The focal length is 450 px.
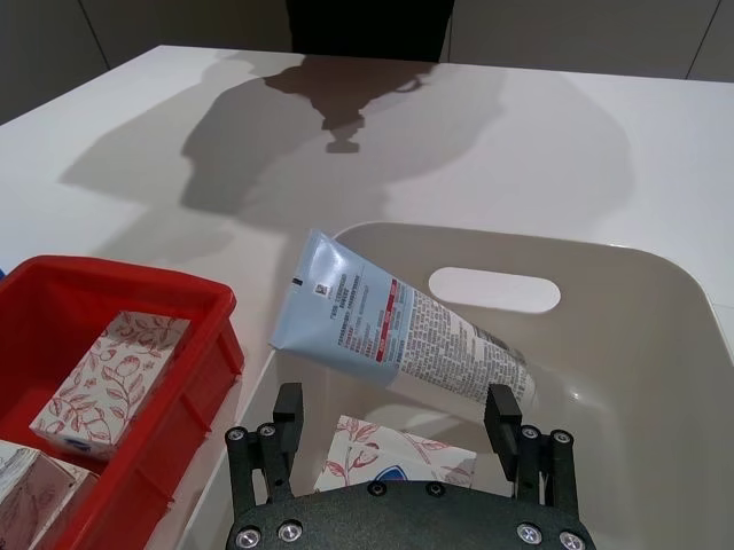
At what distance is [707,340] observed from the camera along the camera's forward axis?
0.226 meters

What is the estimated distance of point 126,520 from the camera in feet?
0.765

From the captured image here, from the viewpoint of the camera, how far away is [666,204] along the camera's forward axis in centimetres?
46.1

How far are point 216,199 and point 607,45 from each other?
1.259 m

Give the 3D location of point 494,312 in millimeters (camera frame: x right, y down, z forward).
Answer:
(84, 24, 301)

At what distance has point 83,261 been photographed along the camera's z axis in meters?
0.333

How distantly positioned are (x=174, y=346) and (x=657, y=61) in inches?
59.03

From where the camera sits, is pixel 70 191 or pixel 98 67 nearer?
pixel 70 191

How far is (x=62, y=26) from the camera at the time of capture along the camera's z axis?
1190mm

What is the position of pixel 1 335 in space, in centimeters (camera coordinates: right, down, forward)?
(-26.0, 4.1, 31.5)

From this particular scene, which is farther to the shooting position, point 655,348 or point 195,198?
point 195,198

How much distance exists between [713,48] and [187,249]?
1.471 m

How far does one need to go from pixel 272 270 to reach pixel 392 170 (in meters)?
0.202

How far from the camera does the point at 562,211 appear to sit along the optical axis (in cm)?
46.8

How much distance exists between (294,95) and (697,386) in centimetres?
63.9

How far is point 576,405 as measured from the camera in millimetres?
300

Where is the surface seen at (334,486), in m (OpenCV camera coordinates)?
(-0.015, 0.089, 0.190)

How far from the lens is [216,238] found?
475 mm

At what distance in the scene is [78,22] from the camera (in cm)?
122.1

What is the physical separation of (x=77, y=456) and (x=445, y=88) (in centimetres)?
62.9

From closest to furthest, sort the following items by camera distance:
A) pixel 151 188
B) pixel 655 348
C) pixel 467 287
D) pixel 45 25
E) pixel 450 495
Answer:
pixel 450 495, pixel 655 348, pixel 467 287, pixel 151 188, pixel 45 25

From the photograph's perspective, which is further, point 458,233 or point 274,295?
point 274,295

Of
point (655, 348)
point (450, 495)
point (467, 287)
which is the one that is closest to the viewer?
point (450, 495)
